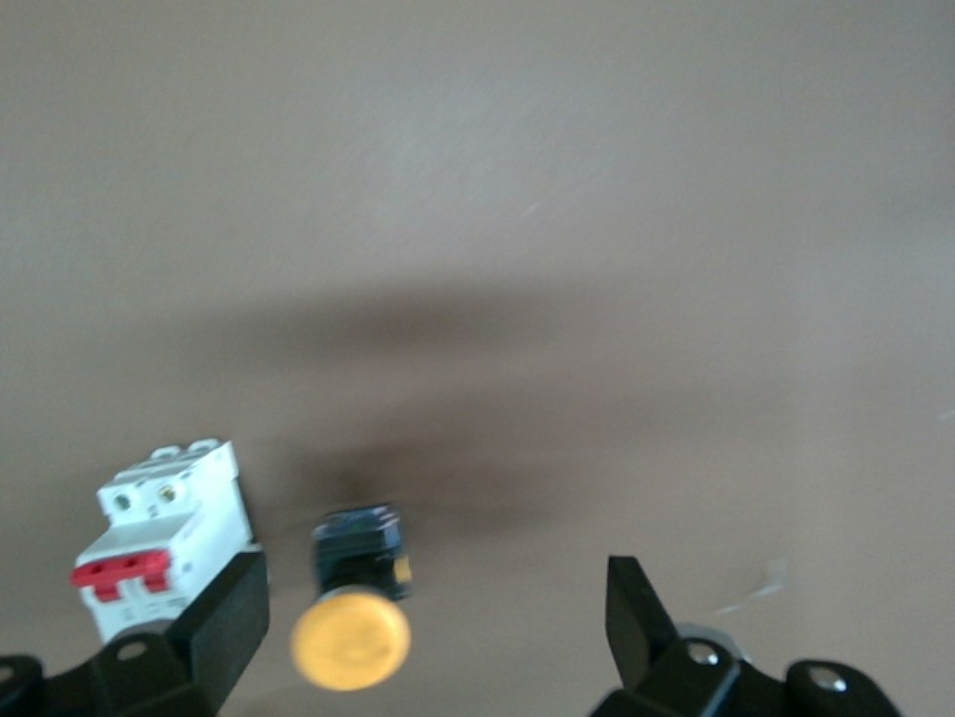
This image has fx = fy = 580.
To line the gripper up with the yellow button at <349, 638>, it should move 0.04 m left and 0.04 m down.
